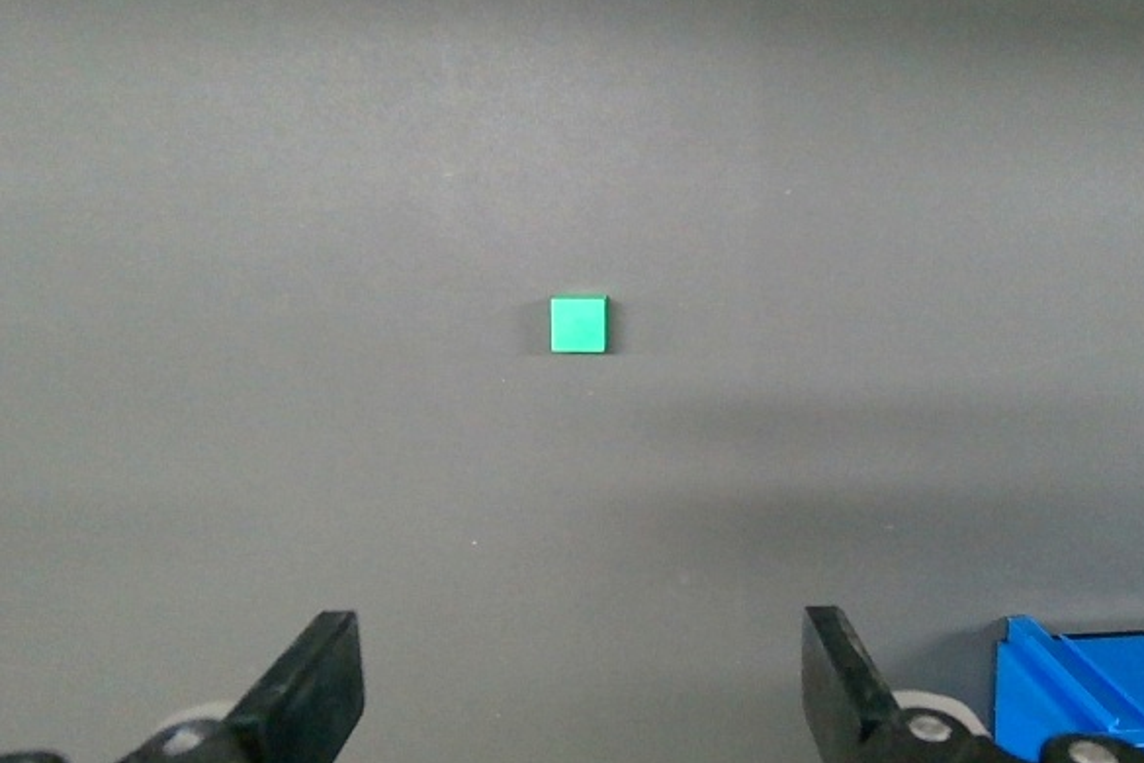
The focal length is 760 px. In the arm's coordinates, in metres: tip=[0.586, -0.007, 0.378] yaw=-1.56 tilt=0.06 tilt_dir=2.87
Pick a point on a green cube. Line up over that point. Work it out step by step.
Green cube: pixel (579, 315)
Where the gripper would land: (627, 378)
Gap right in the image ≈ -0.030 m
Gap up in the image ≈ 0.048 m
Image right, in the arm's axes = (cos(yaw), sin(yaw)) = (cos(-1.56), sin(-1.56)) = (0.011, -1.000)
Image up, in the arm's axes = (-sin(yaw), cos(yaw)) = (1.000, 0.011)
Move = gap right · image right + gap up · image up = -0.030 · (0.011, -1.000) + 0.048 · (1.000, 0.011) = (0.048, 0.031) m
Target = tip + move = (0.586, -0.007) + (0.048, 0.031) = (0.634, 0.024) m
Distance to move = √(0.048² + 0.031²) = 0.057 m
Lined up before the move (within 0.02 m)? 0.057 ≥ 0.02, so no
